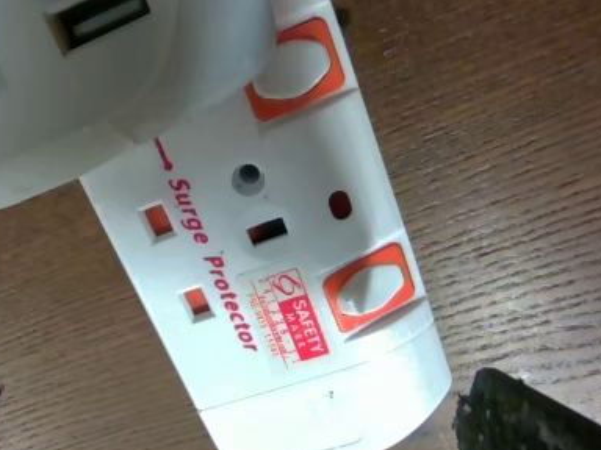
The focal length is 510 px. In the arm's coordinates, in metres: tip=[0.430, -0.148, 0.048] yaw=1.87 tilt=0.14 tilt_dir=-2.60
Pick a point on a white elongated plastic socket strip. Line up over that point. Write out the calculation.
White elongated plastic socket strip: at (265, 283)
Going straight down, the gripper lands at: (232, 315)
Error right in the picture ~ 0.008 m
Error up in the picture ~ 0.009 m
Picture right, in the arm's axes = (cos(yaw), sin(yaw)) = (cos(1.87), sin(1.87)) = (-0.295, 0.956)
Picture up, in the arm's axes = (-sin(yaw), cos(yaw)) = (-0.956, -0.295)
Move = error right * picture right + error up * picture up = 0.008 * (-0.295, 0.956) + 0.009 * (-0.956, -0.295) = (-0.011, 0.005) m
New position = tip + move = (0.430, -0.148) + (-0.011, 0.005) = (0.419, -0.143) m
Distance to move = sqrt((-0.011)**2 + 0.005**2) = 0.012 m
Lined up before moving (within 0.02 m)? 0.012 < 0.02, so yes
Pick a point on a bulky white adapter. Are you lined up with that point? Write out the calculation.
Bulky white adapter: at (30, 50)
Going straight down, the gripper lands at: (232, 315)
Error right in the picture ~ -0.028 m
Error up in the picture ~ 0.061 m
Picture right, in the arm's axes = (cos(yaw), sin(yaw)) = (cos(1.87), sin(1.87)) = (-0.295, 0.956)
Picture up, in the arm's axes = (-sin(yaw), cos(yaw)) = (-0.956, -0.295)
Move = error right * picture right + error up * picture up = -0.028 * (-0.295, 0.956) + 0.061 * (-0.956, -0.295) = (-0.050, -0.045) m
New position = tip + move = (0.430, -0.148) + (-0.050, -0.045) = (0.380, -0.193) m
Distance to move = sqrt((-0.050)**2 + (-0.045)**2) = 0.067 m
Lined up (within 0.02 m)? 0.067 >= 0.02, so no
